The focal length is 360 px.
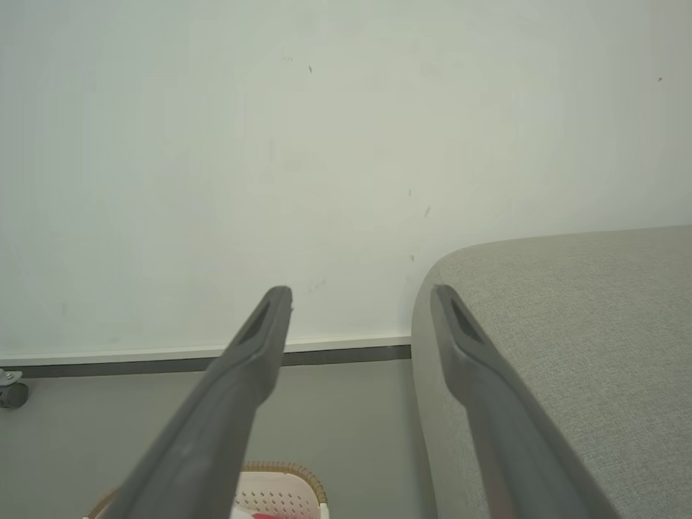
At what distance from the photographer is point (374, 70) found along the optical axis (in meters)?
0.55

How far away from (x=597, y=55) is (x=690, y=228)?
0.29 meters

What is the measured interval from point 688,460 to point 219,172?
2.246 ft

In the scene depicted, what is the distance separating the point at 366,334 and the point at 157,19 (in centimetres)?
64.5

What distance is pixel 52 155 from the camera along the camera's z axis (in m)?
0.65

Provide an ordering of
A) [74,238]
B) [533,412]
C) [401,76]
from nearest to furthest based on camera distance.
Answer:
[533,412] < [401,76] < [74,238]

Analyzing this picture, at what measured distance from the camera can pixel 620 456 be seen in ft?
0.63

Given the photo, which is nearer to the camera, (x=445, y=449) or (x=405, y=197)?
(x=445, y=449)

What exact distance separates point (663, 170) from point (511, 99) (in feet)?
1.01

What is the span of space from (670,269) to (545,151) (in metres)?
0.31

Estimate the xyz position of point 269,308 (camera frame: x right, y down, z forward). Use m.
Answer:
(-0.021, 0.013, 0.097)

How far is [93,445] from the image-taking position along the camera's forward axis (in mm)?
673

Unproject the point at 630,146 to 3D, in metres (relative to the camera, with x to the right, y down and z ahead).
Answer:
(0.481, -0.194, 0.559)

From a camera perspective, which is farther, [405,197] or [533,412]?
[405,197]

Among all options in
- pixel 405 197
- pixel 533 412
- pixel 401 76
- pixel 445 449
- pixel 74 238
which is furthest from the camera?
pixel 74 238

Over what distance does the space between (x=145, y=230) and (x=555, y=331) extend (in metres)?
0.70

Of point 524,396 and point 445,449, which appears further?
point 445,449

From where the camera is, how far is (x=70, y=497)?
1.903ft

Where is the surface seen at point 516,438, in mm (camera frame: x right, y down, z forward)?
(30, 32, 57)

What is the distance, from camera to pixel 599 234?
46.1 centimetres

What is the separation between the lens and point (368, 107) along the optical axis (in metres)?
0.58

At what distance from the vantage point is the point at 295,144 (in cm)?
61.0

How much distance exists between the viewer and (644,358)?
24.8 cm
